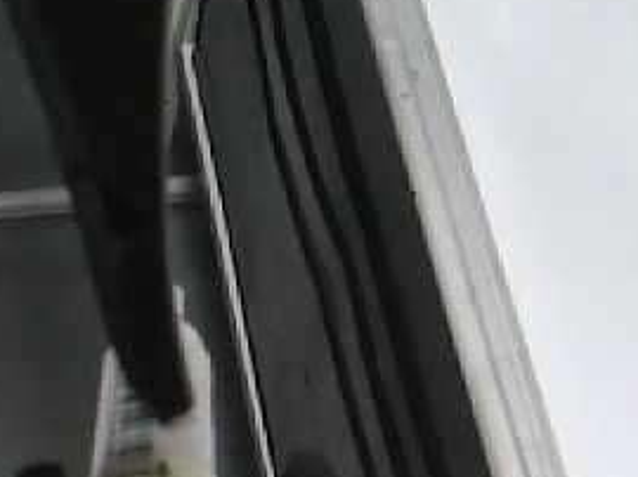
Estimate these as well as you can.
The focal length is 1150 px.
> Figure out whether the spot at <490, 355> or the spot at <282, 57> is nearer the camera.
the spot at <490, 355>
> Taking the spot at <615, 421> as the reference, how far behind it is the spot at <421, 471> in depth, in centimeters?
about 17.7 cm
> Estimate depth: the spot at <249, 36>. Give it in centimeters.
about 70.4 cm
> Is the spot at <549, 48> nearer the camera than the spot at <320, 83>, or is it the reverse?
the spot at <549, 48>
> How far from the spot at <615, 421> is the spot at <549, 48>, in centimeters?
about 11.8 cm
> Distance from the spot at <282, 57> to the spot at <320, 83>, in centimeters?
about 6.3 cm
